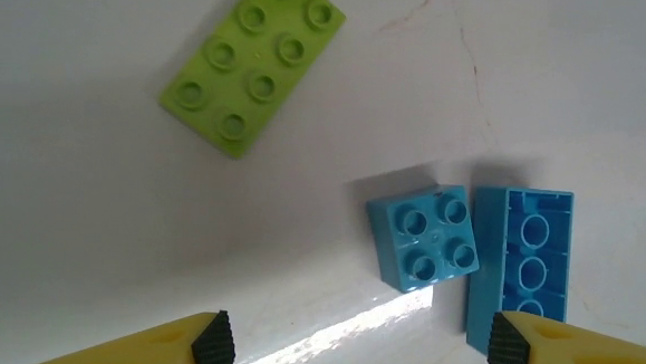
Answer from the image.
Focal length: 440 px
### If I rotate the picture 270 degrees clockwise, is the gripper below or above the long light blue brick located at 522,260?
below

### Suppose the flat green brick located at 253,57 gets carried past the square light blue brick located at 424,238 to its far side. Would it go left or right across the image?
right

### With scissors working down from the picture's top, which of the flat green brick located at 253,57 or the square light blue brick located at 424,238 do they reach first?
the flat green brick

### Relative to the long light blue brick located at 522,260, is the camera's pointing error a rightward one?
no

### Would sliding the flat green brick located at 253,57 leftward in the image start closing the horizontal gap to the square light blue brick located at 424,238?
no

